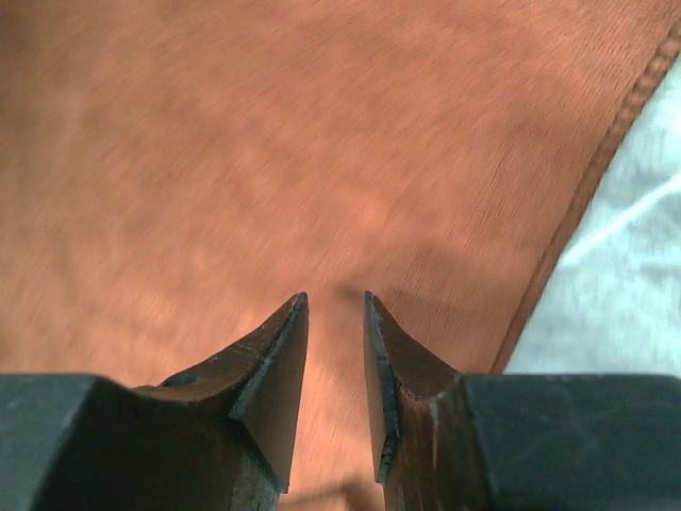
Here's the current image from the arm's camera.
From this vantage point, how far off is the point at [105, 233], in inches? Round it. Somewhere near 7 in.
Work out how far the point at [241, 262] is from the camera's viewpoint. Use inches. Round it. 7 in or so.
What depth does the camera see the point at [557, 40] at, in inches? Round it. 5 in from the camera.
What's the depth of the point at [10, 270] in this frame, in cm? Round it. 21 cm, roughly.
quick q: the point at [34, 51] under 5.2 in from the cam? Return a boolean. false
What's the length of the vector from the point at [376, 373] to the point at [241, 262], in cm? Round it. Approximately 10 cm.
